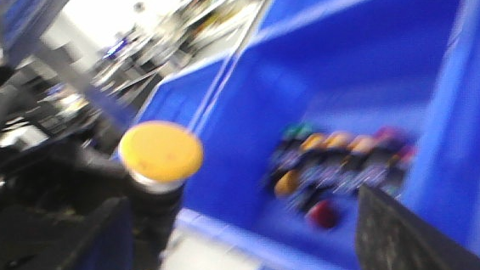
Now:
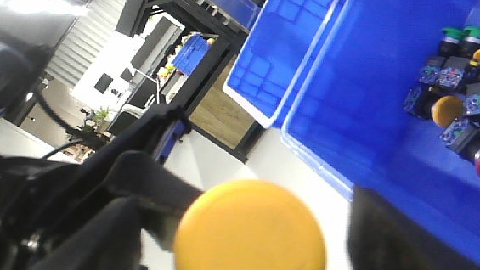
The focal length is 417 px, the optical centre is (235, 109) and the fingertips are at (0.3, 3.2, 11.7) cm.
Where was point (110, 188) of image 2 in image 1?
[54, 155]
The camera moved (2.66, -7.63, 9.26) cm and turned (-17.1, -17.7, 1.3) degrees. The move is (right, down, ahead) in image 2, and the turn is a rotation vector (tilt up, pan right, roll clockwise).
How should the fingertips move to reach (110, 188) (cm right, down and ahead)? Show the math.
Same point in image 1: (54, 155)
Lens distortion: small
Without the rotation = (54, 155) rotated by (17.1, 17.7, -1.3) degrees = (192, 32)
Shift in y = 32 - 188 = -156 px
Pixels from centre = 32 - 109 = -77 px
Depth = (focal length * move down - pixels from centre * move ahead) / shift = (417 * (-7.63) - (-77) * 9.26) / (-156) = (-3181.71 - (-713.02)) / (-156) = -2468.69 / (-156) = 15.8 cm
Right of the camera = (x - centre x) * depth / focal length = (110 - 235) * 15.8 / 417 = -4.7 cm
Down from the camera = (y - centre y) * depth / focal length = (188 - 109) * 15.8 / 417 = 3.0 cm
Offset = (right, down, depth) - fingertips = (-4.7, 3.0, 15.8) - (0.3, 3.2, 11.7) = (-5.0, -0.2, 4.1) cm
Is that point where the fingertips would close? no
